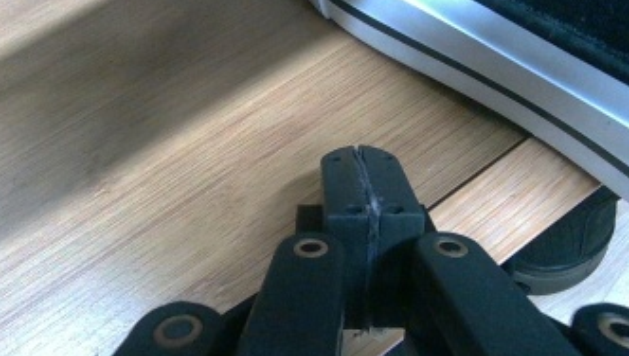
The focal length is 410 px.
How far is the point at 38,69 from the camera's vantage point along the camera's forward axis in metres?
0.16

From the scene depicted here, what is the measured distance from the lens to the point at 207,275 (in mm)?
119

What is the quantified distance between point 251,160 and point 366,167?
5.0cm

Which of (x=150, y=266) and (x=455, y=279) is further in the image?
(x=150, y=266)

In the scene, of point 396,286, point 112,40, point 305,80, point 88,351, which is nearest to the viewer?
point 396,286

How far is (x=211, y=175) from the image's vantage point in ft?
0.43

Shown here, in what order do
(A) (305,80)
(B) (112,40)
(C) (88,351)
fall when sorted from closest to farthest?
(C) (88,351), (A) (305,80), (B) (112,40)

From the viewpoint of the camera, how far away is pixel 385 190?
0.09 meters

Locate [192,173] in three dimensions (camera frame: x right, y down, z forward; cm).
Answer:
(-3.9, -0.2, 13.3)

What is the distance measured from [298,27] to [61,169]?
0.10 m

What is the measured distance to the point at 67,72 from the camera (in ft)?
0.52

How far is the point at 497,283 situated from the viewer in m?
0.06

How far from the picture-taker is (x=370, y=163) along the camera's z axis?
0.09 meters

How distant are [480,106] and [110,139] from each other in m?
0.12

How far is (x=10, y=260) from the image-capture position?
0.13m

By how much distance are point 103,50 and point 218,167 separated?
7.6 cm

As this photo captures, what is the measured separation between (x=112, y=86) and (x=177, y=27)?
0.03 metres

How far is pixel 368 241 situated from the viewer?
0.08 m

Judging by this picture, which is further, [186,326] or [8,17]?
[8,17]

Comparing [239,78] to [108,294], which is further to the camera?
[239,78]

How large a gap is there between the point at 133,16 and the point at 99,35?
0.051 feet

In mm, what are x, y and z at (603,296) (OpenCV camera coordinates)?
(180, 74, 254)

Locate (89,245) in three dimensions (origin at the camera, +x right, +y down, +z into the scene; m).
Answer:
(-0.070, 0.021, 0.129)
